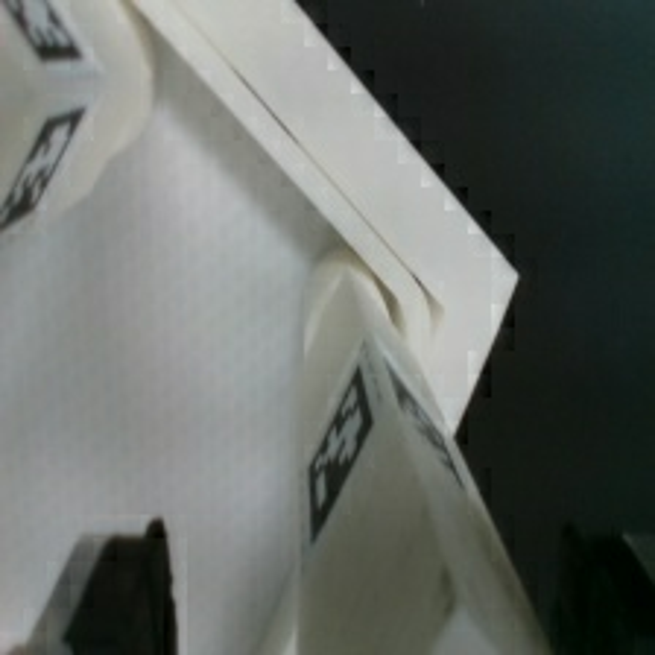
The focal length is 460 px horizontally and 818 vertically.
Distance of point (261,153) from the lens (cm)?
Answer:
18.0 centimetres.
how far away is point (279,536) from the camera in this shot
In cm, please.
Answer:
20.9 centimetres.
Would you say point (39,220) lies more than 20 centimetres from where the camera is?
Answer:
Nope.
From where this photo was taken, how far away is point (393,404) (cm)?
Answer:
9.1 centimetres.
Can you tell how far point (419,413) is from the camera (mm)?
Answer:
103 millimetres.
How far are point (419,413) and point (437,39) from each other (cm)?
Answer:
11.4 centimetres.
